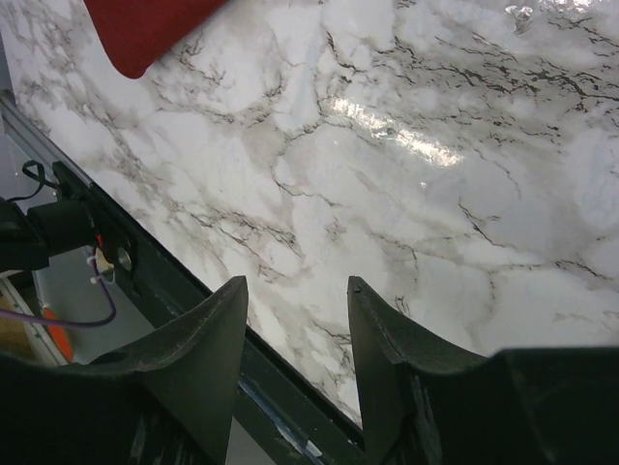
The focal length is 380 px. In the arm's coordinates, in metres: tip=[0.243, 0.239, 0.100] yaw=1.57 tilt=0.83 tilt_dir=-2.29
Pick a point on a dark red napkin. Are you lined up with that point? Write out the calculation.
Dark red napkin: at (136, 29)
Spot straight below the gripper: (398, 225)
Gap right in the image ≈ -0.213 m
Gap up in the image ≈ 0.115 m
Image right, in the arm's axes = (cos(yaw), sin(yaw)) = (cos(1.57), sin(1.57)) = (0.001, 1.000)
Image up, in the arm's axes = (-sin(yaw), cos(yaw)) = (-1.000, 0.001)
Move = gap right × image right + gap up × image up = -0.213 × (0.001, 1.000) + 0.115 × (-1.000, 0.001) = (-0.115, -0.213) m
Target = tip + move = (0.243, 0.239) + (-0.115, -0.213) = (0.128, 0.026) m
Length of the move = √((-0.115)² + (-0.213)²) = 0.242 m
Lined up (within 0.02 m)? 0.242 ≥ 0.02, so no
